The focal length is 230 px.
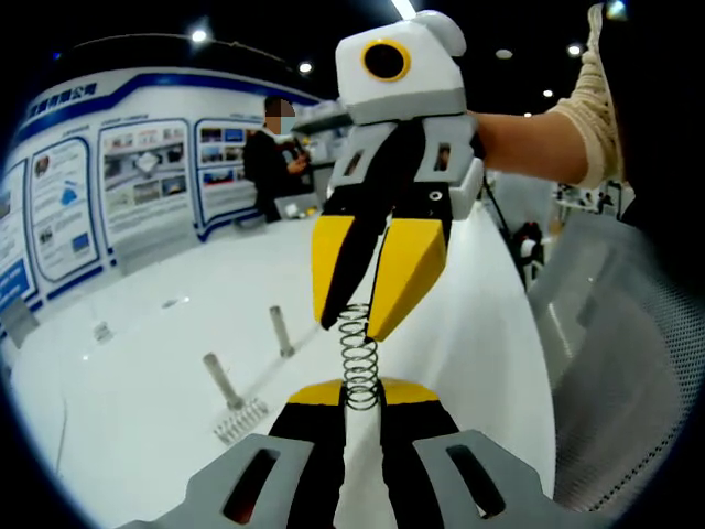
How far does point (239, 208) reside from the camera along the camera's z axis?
87.54 inches

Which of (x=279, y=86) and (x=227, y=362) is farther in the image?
(x=279, y=86)

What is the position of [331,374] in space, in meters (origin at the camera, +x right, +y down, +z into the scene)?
(-0.025, 0.100, 0.209)

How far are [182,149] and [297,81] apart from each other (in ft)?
6.720

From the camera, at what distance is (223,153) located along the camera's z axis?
1900 millimetres

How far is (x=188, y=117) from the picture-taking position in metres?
1.431

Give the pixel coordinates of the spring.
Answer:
(358,357)

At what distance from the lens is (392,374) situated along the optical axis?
8.03 inches

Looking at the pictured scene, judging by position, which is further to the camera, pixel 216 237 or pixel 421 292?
pixel 216 237

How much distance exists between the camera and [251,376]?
0.204 meters

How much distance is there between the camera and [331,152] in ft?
8.166

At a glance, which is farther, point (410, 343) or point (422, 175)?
point (410, 343)

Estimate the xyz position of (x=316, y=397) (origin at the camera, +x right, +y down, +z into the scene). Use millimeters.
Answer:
(-17, 53, 87)

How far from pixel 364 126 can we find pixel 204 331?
325 mm

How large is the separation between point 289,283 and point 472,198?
1.251 ft

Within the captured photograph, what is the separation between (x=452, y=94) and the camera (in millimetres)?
94

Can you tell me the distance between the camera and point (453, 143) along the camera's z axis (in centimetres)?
10.0

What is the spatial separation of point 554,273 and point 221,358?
1.557 ft
